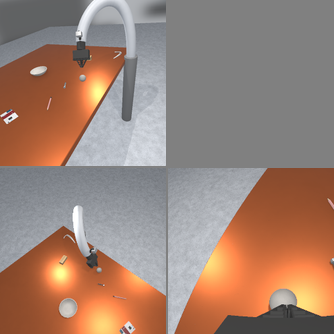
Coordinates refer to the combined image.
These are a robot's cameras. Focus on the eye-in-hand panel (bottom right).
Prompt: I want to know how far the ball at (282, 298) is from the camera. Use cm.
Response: Estimated at 19.2 cm.

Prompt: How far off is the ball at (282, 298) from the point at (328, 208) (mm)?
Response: That's roughly 243 mm.

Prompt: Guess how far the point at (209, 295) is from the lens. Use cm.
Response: It's roughly 25.5 cm from the lens.

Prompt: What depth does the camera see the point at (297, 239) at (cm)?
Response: Close to 28.4 cm.

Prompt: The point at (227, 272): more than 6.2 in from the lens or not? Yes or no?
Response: Yes

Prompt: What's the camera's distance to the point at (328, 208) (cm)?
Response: Roughly 31.3 cm from the viewpoint.

